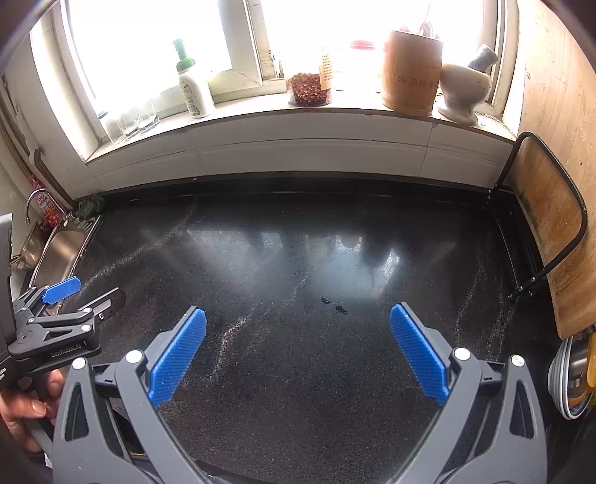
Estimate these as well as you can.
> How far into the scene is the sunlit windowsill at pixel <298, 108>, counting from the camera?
Approx. 32.5 centimeters
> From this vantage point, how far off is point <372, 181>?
Approx. 41.1 centimeters
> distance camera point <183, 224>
Approx. 45.4 centimeters
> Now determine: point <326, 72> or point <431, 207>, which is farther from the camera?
Point <431, 207>
